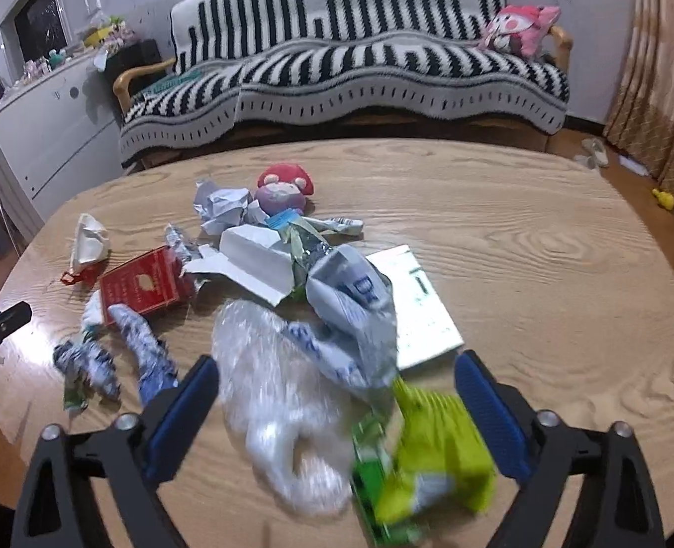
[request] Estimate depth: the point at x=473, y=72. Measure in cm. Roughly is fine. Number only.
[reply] 69
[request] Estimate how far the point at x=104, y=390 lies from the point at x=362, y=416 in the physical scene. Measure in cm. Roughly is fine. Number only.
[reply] 22
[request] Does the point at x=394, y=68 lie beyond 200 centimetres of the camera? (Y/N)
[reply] N
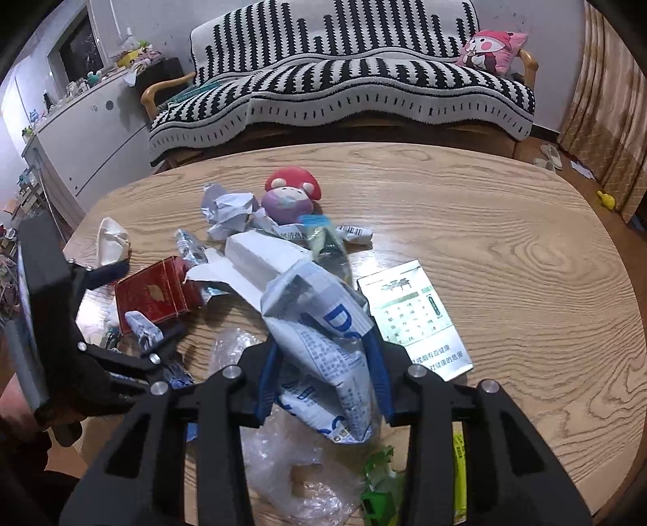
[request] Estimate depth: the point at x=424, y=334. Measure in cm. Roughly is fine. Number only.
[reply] 16
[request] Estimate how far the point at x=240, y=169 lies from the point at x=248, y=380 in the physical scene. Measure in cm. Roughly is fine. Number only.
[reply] 36
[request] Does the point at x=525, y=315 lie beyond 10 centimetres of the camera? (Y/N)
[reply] Y
